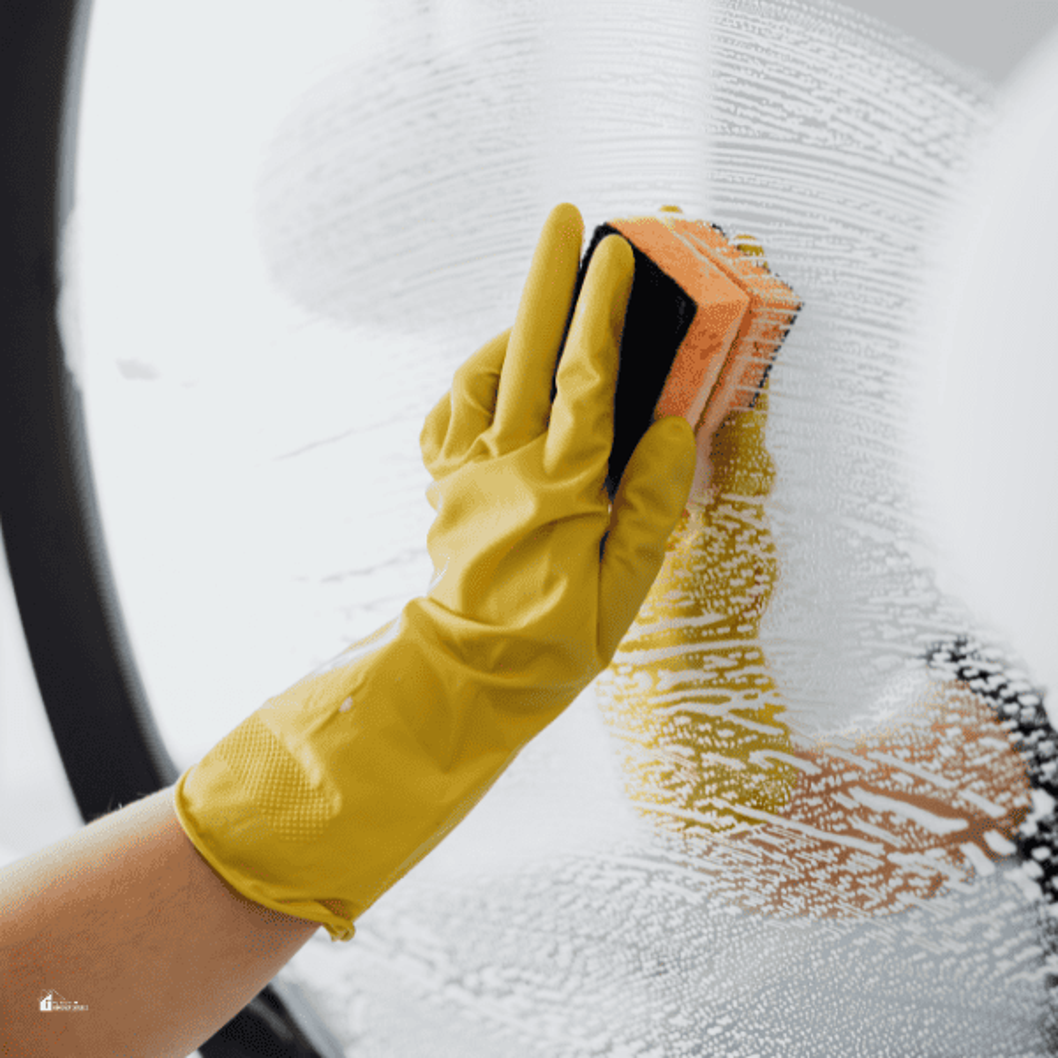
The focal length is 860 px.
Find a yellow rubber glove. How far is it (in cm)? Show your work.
Location: (471, 623)
Opposite edges: (281, 908), (630, 247)
Size in pixels = sqrt((630 - 281)^2 + (908 - 247)^2) = 747 px
Real size ≈ 26.1 cm
Depth = focal length * real size / size in pixels = 860 * 26.1 / 747 = 30.0 cm
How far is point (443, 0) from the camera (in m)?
0.389
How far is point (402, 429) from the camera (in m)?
0.427
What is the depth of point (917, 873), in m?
0.312
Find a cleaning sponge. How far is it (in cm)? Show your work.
Location: (690, 330)
Opposite edges: (612, 496), (707, 224)
Size in pixels = sqrt((707 - 612)^2 + (496 - 224)^2) = 288 px
Real size ≈ 10.0 cm
Depth = focal length * real size / size in pixels = 860 * 10.0 / 288 = 29.9 cm
